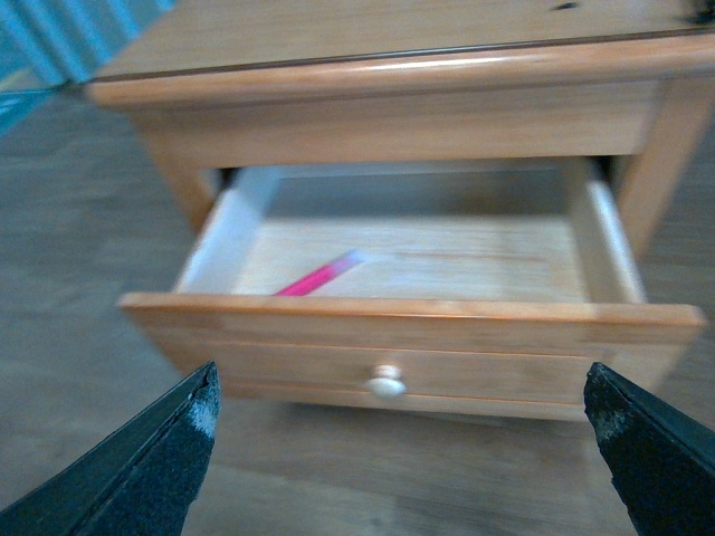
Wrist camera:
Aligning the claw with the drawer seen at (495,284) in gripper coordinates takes 0.117 meters right and 0.143 meters down.
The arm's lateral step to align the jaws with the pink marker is 0.024 meters left.
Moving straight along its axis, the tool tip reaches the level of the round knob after 0.164 meters.
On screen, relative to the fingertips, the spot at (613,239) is higher.
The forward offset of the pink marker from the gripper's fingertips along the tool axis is 0.314 meters.
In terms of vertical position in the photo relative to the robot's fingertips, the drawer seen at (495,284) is further up.
